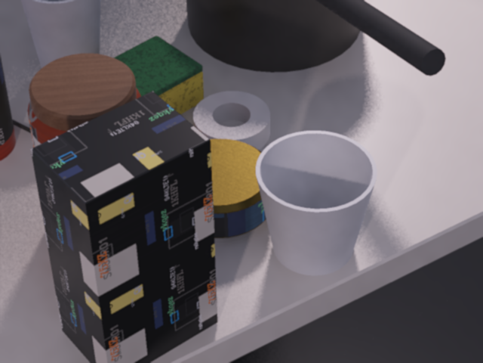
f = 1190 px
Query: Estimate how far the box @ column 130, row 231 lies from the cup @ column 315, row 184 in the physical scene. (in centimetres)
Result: 21.7 cm
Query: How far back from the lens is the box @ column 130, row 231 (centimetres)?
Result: 73.4 cm
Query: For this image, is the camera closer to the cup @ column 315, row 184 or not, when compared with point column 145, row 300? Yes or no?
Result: no
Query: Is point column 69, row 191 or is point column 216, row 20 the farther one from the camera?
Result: point column 216, row 20
